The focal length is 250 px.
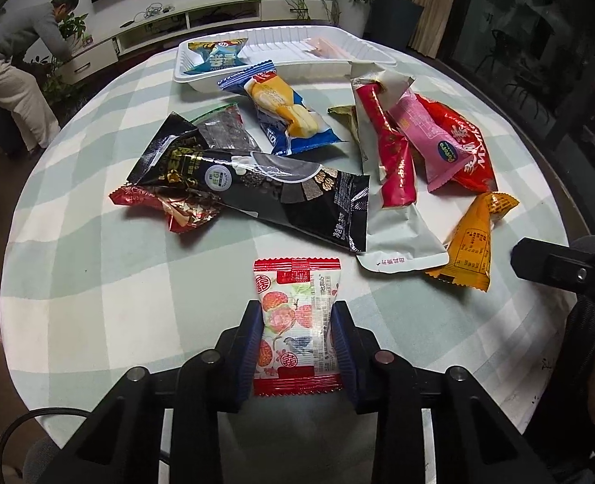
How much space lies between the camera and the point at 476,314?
140 millimetres

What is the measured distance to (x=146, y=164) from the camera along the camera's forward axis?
146 mm

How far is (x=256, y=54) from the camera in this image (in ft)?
1.083

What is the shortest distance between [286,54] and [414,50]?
107.03 inches

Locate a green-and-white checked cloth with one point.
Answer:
(99, 269)

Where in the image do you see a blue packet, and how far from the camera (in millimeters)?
(218, 56), 238 millimeters

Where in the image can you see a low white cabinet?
(206, 19)

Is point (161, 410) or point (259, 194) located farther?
point (259, 194)

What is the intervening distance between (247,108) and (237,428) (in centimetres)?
27.5

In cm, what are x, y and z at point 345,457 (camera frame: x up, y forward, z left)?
(-11.5, 9.6, -2.6)

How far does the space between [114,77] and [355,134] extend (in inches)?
78.23

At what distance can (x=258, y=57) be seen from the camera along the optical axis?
321mm

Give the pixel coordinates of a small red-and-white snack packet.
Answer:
(296, 326)

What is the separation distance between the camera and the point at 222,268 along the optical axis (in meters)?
0.152

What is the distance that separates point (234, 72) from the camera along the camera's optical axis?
232 millimetres

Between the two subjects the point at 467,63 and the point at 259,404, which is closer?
the point at 259,404

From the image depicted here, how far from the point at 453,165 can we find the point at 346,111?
0.115 meters

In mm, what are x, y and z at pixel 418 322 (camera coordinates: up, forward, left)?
(-49, 139, -75)

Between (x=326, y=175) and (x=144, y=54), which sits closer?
(x=326, y=175)

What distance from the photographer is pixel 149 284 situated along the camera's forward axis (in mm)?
142

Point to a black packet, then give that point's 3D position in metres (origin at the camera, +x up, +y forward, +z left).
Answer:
[272,186], at (0.034, 0.152, 0.015)

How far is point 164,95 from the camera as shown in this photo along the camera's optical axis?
254 mm

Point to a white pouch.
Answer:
[402,244]
